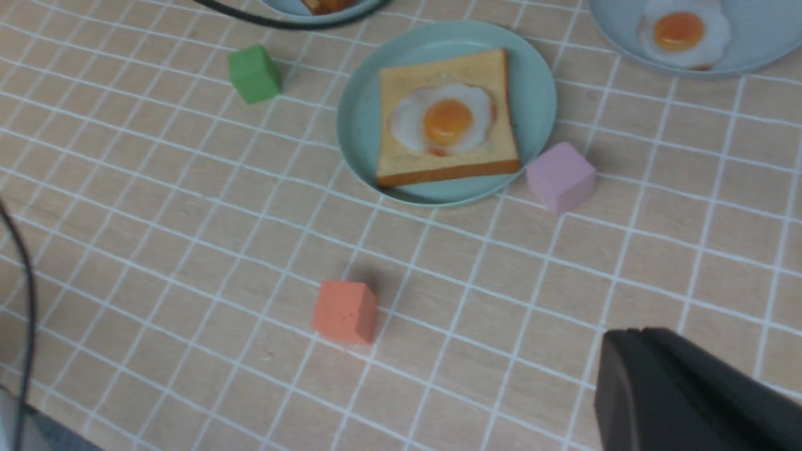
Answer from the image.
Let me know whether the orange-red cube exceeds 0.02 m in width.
Yep.
